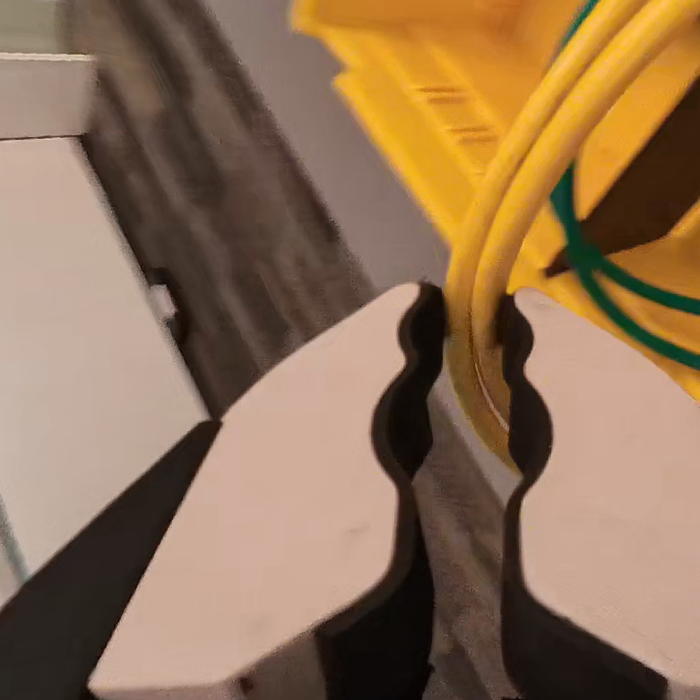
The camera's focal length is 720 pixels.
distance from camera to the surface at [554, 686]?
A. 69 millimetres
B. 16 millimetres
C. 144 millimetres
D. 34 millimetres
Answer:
A
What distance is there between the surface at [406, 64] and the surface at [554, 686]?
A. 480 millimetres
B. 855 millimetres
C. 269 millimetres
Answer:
C
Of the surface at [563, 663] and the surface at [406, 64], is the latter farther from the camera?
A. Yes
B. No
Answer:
A
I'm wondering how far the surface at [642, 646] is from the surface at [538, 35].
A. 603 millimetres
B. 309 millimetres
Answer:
B
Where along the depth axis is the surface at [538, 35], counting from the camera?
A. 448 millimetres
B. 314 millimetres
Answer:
B
